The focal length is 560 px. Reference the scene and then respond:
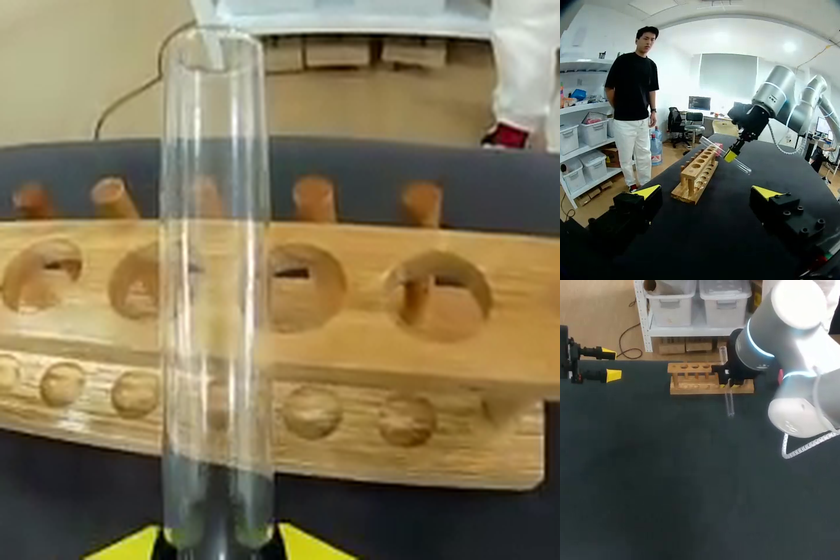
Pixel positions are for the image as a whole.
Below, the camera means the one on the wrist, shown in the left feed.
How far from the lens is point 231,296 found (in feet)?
0.34

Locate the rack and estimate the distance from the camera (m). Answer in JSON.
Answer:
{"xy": [313, 352], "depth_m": 0.104}

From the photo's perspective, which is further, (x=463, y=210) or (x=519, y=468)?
(x=463, y=210)

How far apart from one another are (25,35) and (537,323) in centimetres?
236.2

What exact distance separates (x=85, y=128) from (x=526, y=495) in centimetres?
161.0

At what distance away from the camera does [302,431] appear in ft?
0.55

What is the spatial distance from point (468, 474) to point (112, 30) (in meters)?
2.04

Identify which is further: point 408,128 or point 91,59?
point 91,59

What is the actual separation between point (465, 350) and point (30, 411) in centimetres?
15.3

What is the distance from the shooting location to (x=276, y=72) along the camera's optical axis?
4.942ft

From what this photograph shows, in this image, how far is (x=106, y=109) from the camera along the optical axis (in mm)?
1573

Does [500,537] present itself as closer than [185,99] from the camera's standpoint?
No

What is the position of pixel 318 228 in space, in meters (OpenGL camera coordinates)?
(0.008, 0.011, -0.120)

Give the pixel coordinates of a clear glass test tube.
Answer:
(212,431)

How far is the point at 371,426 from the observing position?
6.53 inches

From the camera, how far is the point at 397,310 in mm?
109

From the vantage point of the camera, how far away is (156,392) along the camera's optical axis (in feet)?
0.59

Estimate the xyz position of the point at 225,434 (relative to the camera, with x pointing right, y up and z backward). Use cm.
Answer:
(-0.9, -2.7, -9.6)

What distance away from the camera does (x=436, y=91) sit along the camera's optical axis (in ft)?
4.53
